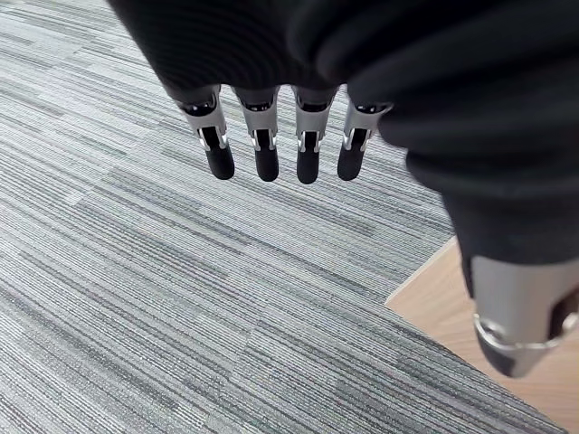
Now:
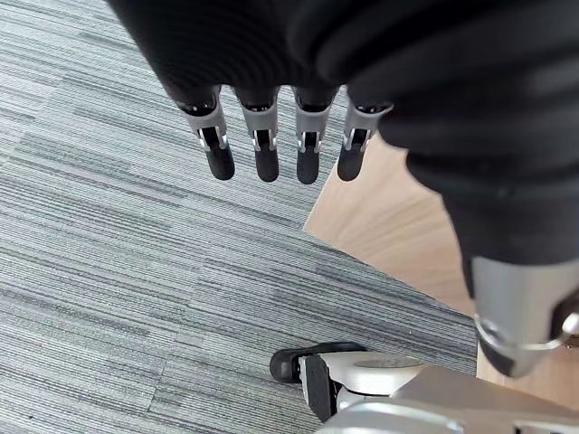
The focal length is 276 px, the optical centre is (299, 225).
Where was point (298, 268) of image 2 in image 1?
[372, 354]
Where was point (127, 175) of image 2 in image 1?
[196, 215]
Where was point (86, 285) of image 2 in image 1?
[126, 329]
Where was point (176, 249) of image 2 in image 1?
[229, 302]
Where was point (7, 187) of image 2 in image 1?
[84, 214]
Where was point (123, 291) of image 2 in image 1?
[161, 345]
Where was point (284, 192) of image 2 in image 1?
[361, 252]
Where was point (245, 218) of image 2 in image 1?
[311, 277]
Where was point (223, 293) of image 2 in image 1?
[273, 371]
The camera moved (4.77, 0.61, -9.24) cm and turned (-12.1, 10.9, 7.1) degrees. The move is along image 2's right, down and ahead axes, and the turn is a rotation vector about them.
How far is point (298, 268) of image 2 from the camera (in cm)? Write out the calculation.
Match in image 1: (372, 354)
Lens distortion: small
Without the rotation = (372, 354) rotated by (12.1, -10.9, -7.1) degrees = (325, 280)
Disparity in x = 325 - 298 = 27 px
Pixels from centre = 325 - 299 = 26 px
Depth = (focal length * move right - pixels from centre * move ahead) / disparity = (276 * 4.77 - 26 * (-9.24)) / 27 = (1316.52 - (-240.24)) / 27 = 1556.76 / 27 = 57.7 cm
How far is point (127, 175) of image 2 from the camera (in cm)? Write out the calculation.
Match in image 1: (196, 215)
Lens distortion: small
Without the rotation = (196, 215) rotated by (12.1, -10.9, -7.1) degrees = (122, 170)
Disparity in x = 122 - 127 = -5 px, too small to triangulate
Depth by eye ≈ 59.5 cm
